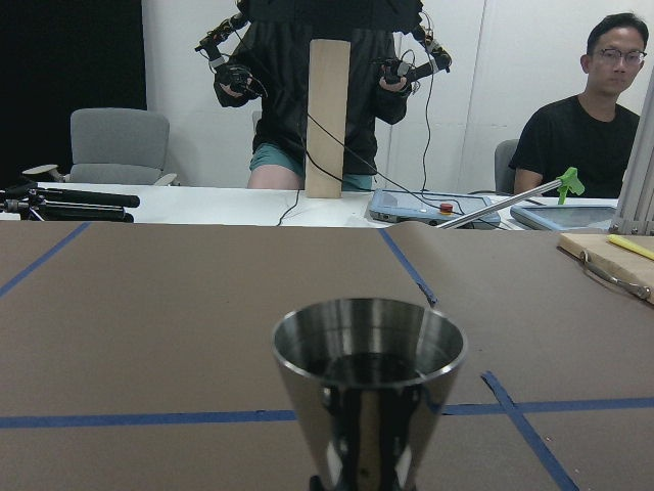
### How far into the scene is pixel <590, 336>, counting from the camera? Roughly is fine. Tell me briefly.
It's roughly 417 millimetres from the lens.

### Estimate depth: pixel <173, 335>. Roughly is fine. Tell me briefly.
Estimated at 383 millimetres.

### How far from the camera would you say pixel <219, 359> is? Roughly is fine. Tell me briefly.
353 millimetres from the camera.

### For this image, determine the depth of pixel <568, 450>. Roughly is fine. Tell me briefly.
Approximately 283 millimetres.

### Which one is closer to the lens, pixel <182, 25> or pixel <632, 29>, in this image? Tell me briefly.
The closer one is pixel <632, 29>.

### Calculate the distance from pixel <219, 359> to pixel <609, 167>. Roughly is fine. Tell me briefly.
Around 1785 millimetres.

